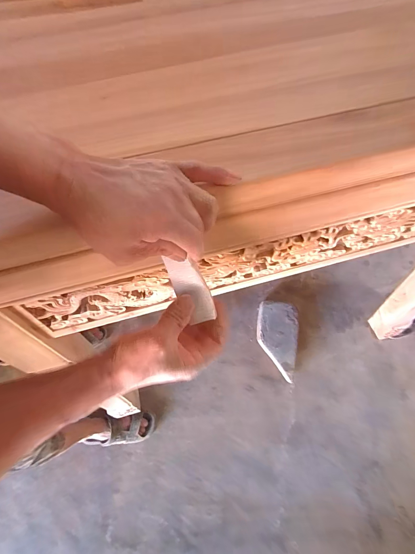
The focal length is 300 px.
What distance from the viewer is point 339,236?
45.6cm

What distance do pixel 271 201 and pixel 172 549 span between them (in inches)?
46.79

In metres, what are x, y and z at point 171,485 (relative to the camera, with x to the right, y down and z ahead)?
(-0.126, 0.723, 1.017)

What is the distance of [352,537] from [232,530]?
0.446 meters

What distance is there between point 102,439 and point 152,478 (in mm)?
218

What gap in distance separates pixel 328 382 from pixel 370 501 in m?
0.397

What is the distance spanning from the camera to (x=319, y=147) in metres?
0.325

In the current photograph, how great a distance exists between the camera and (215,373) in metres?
1.140

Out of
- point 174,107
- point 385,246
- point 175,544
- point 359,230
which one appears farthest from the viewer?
point 175,544

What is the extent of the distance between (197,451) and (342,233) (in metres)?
0.949

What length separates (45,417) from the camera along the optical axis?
284mm

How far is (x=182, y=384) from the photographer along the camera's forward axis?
1.112m

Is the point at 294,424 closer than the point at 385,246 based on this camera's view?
No

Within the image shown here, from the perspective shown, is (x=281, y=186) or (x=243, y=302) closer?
(x=281, y=186)

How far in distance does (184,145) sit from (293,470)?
116.5 cm

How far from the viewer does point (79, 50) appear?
0.494 m

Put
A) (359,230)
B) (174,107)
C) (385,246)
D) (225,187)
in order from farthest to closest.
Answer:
1. (385,246)
2. (359,230)
3. (174,107)
4. (225,187)

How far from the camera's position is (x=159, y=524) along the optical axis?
3.227ft

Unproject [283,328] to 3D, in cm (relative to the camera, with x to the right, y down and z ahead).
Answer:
(28.8, 19.4, 111.8)

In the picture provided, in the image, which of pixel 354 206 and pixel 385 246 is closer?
pixel 354 206

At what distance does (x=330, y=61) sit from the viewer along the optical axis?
1.413 feet

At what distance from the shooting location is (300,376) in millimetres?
1138

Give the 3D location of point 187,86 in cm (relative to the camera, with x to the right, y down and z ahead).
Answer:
(-2.6, -25.0, 41.0)
